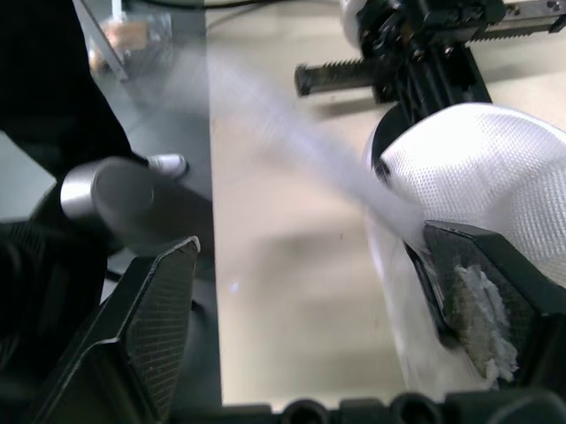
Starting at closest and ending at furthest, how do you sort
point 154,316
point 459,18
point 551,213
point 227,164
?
point 154,316
point 551,213
point 459,18
point 227,164

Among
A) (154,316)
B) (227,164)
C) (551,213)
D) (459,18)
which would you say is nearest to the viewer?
(154,316)

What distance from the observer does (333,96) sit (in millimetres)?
215

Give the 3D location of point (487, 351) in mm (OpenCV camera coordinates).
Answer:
(42, 28, 71)

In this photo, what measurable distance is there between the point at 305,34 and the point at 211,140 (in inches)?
4.32

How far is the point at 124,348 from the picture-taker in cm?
6.0

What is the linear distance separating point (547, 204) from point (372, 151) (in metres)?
0.074

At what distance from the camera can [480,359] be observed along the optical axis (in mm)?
73

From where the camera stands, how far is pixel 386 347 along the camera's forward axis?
144 mm

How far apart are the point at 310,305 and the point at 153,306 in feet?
0.317

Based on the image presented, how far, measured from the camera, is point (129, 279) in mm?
73

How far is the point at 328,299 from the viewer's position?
6.18 inches

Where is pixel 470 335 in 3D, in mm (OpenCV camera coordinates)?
(41, 26, 76)

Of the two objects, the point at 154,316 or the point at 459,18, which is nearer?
the point at 154,316

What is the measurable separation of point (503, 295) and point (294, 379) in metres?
0.100

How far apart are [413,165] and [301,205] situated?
7.3 cm

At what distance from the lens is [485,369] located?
71 mm

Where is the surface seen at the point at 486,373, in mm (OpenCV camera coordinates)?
(42, 33, 71)

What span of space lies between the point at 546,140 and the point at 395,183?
48 mm

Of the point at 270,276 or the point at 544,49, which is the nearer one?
the point at 270,276

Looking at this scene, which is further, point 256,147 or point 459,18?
point 256,147

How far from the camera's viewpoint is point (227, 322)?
15.7 centimetres

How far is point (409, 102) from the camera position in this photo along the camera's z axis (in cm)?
16.3
